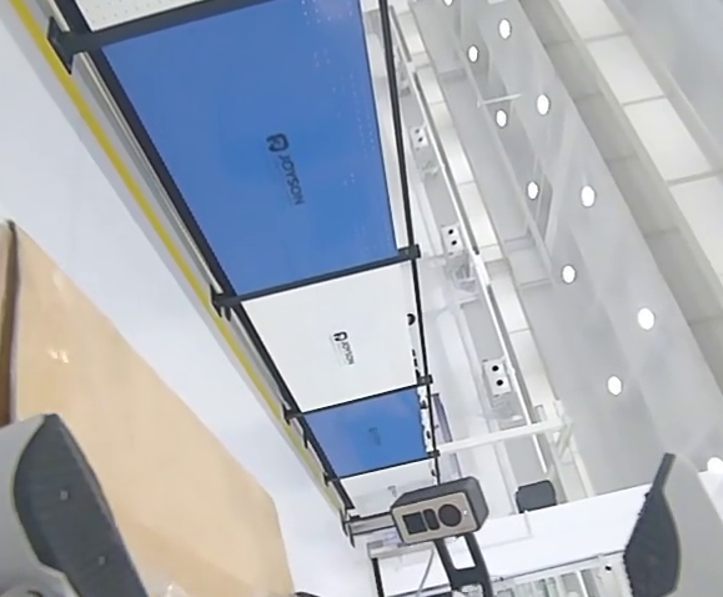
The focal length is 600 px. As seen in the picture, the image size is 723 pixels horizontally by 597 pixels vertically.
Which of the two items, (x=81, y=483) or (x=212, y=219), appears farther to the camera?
(x=212, y=219)

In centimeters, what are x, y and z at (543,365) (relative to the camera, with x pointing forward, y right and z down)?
(699.9, 215.4, 78.2)

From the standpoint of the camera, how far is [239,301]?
3.293 meters

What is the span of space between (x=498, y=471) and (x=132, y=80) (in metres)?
5.254

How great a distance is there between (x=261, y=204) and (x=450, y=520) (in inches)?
102.15

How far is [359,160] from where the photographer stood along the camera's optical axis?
2818 millimetres

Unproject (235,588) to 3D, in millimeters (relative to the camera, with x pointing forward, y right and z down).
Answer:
(295, -68, 153)

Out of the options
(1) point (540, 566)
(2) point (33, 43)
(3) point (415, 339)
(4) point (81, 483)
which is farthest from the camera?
(1) point (540, 566)

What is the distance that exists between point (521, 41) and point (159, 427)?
839.6cm

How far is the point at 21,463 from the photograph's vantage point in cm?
9.2

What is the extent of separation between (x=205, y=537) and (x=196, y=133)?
2478 mm

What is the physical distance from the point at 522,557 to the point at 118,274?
4.426 m

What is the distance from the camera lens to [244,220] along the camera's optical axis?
2929mm

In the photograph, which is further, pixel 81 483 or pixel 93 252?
pixel 93 252

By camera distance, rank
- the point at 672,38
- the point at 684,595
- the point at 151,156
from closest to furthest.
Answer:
the point at 684,595
the point at 151,156
the point at 672,38

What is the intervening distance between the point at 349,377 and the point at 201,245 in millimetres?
1501

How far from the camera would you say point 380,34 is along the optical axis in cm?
244.3

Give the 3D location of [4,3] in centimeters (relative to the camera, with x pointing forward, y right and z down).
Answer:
(190.0, -103.7, -84.7)

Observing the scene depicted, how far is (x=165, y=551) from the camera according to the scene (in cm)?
23.6

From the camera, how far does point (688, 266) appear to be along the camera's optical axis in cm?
590.1

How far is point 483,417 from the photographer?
21.446ft

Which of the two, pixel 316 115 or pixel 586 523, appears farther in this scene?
pixel 586 523

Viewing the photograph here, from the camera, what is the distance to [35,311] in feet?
0.674
